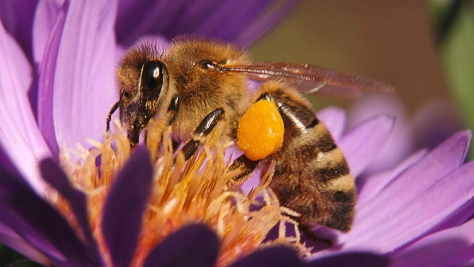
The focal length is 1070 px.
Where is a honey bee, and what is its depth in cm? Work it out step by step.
Position in the image: (227, 98)
Endpoints: (125, 55), (353, 178)
Size in the image = √((353 - 125)² + (178 - 55)²) = 259 px
True size ≈ 1.3 cm
Distance from the camera = focal length × true size / size in the image = 1070 × 1.3 / 259 = 5.4 cm
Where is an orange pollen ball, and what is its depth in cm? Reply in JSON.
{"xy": [260, 130], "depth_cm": 5.1}
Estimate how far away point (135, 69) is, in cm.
5.2
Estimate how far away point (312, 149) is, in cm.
5.2
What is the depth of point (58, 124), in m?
0.06
